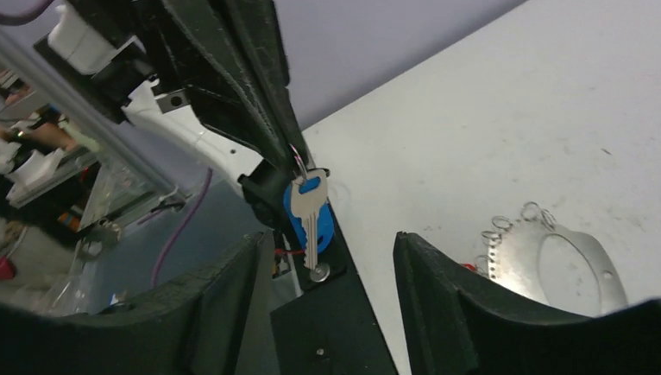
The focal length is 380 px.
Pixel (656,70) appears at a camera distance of 49.2 centimeters.
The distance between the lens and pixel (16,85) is 72.9 centimeters.
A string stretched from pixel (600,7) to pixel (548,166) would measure 36.3 centimeters.
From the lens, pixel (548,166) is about 47.2 centimeters away.
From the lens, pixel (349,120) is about 72.7 centimeters away.
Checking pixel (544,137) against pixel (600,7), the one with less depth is pixel (544,137).
